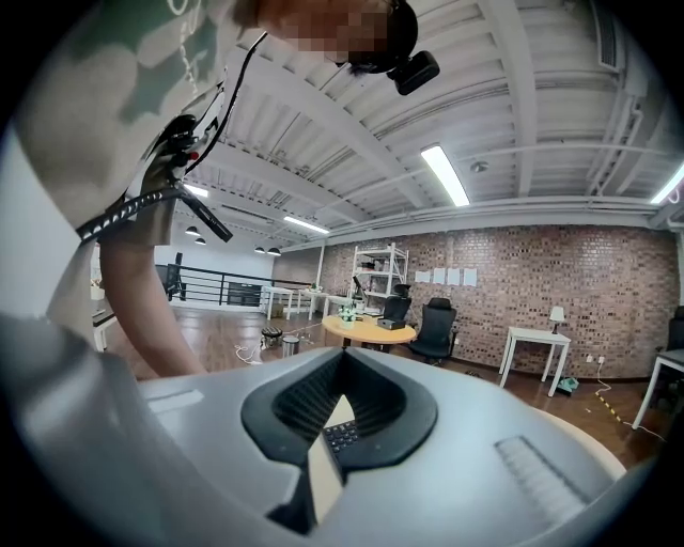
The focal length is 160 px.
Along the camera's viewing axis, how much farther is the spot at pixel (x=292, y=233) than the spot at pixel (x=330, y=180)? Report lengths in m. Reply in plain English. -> The range offset of the spot at pixel (x=292, y=233) beyond the spot at pixel (x=330, y=180) is 2.64 m.
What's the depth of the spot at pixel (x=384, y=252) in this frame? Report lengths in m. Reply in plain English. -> The distance from the camera to the spot at pixel (x=384, y=252) is 2.99 m.
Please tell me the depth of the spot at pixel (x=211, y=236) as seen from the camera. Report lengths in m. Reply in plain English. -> In this image, the depth of the spot at pixel (x=211, y=236) is roughly 4.26 m.
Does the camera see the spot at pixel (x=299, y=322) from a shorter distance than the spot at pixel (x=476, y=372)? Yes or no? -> No
